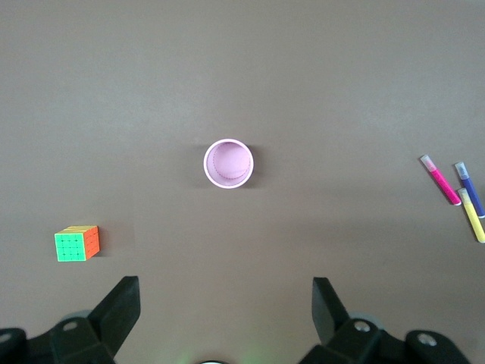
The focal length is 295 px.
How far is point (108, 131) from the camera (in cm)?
62.0
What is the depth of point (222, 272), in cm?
66.1
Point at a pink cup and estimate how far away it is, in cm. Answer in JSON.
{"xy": [229, 163], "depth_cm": 61.8}
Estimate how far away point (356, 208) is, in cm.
63.8
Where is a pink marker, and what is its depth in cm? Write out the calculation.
Pixel: (440, 180)
Edges: (422, 156), (458, 205)
Apparent size = √((458 - 422)² + (205 - 156)²) = 61 px
Actual size ≈ 13.4 cm
Distance = focal length × actual size / apparent size = 295 × 13.4 / 61 = 64.8 cm
